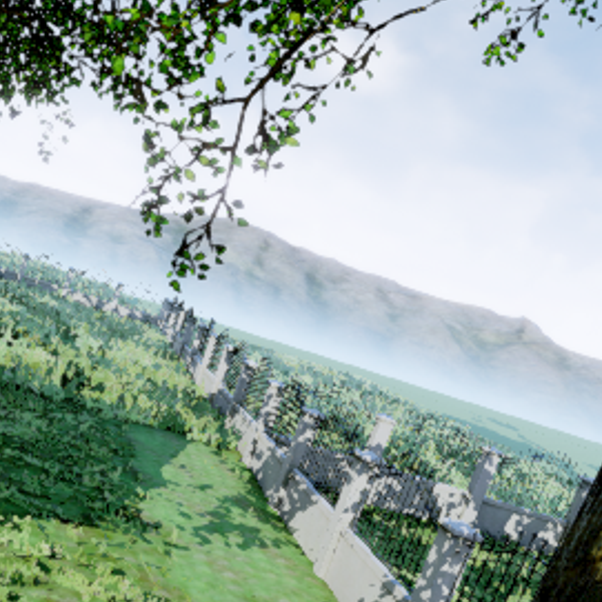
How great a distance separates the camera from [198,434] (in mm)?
19588

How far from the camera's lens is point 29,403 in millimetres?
15849

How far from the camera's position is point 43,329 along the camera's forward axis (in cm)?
2687

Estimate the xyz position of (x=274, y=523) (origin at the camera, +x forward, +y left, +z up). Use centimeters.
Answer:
(1471, 62, -472)

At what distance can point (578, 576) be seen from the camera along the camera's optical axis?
9.75ft

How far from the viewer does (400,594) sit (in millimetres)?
10304

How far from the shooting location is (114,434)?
658 inches

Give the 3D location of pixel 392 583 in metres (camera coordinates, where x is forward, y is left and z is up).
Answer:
(10.61, -1.27, -4.22)

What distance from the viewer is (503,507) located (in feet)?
69.1

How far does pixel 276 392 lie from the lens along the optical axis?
61.6 ft

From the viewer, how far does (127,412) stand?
62.0ft

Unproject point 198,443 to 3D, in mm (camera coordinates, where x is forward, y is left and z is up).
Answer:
(19054, 2875, -3957)

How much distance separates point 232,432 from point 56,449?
24.0 feet
